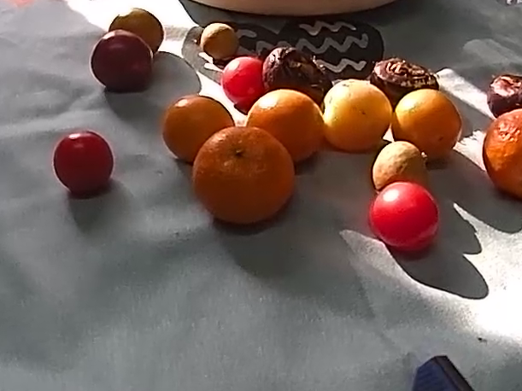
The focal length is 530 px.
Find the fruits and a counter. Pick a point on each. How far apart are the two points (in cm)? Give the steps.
Fruits: at (317, 136), depth: about 25.1 cm
Counter: at (198, 353), depth: about 18.7 cm
Gap in the image plane: about 10.6 cm
Depth gap = 25.1 - 18.7 = 6.4 cm
Distance = sqrt(gap in the image plane^2 + depth gap^2) = sqrt(10.6^2 + 6.4^2) = 12.4 cm
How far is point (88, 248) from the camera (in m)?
0.235
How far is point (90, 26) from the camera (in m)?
0.409
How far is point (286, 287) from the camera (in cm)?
20.9
